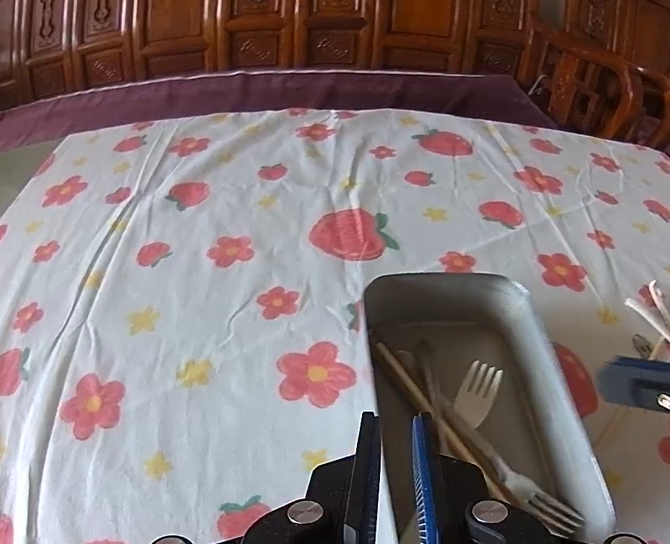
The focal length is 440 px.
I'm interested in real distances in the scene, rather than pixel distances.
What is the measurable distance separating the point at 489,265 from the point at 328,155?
0.826ft

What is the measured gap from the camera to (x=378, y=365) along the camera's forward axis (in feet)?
1.033

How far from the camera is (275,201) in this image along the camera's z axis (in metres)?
0.466

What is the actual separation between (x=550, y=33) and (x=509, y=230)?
0.911 m

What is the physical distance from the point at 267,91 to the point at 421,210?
2.331ft

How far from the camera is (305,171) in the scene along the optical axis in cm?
51.3

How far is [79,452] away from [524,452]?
31.2cm

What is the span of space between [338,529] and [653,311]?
42.7cm

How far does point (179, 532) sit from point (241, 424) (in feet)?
0.279

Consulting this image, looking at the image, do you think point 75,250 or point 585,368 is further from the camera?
point 75,250

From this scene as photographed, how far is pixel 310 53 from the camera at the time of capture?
1.169m

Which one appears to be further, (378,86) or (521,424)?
(378,86)

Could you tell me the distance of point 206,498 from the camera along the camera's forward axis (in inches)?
9.46

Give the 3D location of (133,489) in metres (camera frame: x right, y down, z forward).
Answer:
(-0.136, 0.135, 0.241)

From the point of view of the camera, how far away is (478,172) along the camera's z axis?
1.737 feet

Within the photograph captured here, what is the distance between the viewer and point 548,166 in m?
0.560

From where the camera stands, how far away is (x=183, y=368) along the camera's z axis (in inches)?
12.24

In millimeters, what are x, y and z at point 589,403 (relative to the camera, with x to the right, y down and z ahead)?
(194, 99, 288)

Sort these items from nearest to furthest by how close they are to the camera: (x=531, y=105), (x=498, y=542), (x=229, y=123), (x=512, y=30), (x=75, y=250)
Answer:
(x=498, y=542) < (x=75, y=250) < (x=229, y=123) < (x=531, y=105) < (x=512, y=30)

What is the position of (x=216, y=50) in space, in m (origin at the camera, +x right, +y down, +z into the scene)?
(-0.357, -0.644, 1.141)

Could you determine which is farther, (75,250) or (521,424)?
(75,250)

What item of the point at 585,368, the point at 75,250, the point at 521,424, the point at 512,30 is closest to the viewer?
the point at 521,424

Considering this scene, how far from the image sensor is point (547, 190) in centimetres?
51.0
